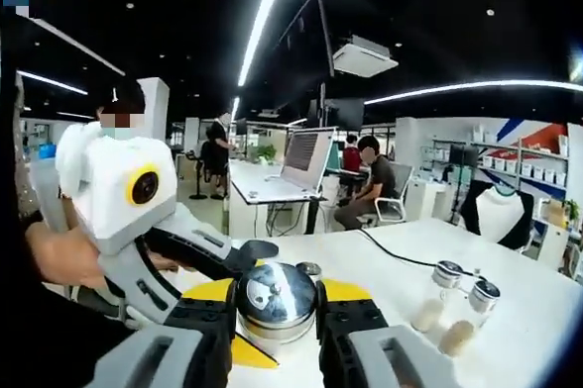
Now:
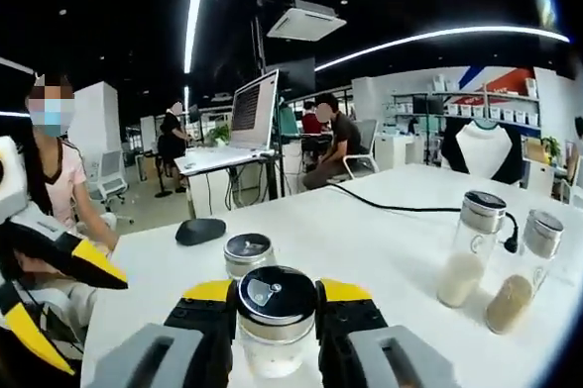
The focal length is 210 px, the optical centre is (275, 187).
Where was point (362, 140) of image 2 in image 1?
[396, 184]
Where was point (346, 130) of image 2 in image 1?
[383, 174]
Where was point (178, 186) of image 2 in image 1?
[214, 193]
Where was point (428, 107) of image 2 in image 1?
[464, 157]
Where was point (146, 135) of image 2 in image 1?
[189, 135]
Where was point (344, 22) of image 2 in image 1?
[396, 63]
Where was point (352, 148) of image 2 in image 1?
[385, 192]
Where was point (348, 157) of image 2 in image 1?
[380, 200]
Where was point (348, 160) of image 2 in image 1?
[379, 202]
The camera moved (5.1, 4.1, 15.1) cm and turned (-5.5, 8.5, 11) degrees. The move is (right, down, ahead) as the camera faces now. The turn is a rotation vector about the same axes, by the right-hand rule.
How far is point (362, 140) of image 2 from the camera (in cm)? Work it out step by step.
Match in image 1: (396, 184)
Lens distortion: too large to triangulate
Estimated depth ≈ 190.3 cm
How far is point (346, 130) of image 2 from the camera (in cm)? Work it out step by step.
Match in image 1: (383, 174)
Lens distortion: too large to triangulate
Estimated depth ≈ 186.2 cm
